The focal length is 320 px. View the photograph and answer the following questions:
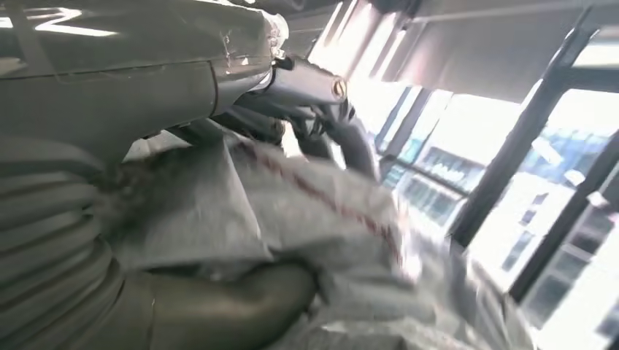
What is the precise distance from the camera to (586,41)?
2.41m

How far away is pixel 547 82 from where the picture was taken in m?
2.57

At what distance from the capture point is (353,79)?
4.05 meters

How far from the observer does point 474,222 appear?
287.5 cm

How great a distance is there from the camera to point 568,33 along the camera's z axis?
8.145ft

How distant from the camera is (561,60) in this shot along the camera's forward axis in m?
2.52

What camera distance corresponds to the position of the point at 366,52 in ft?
13.03
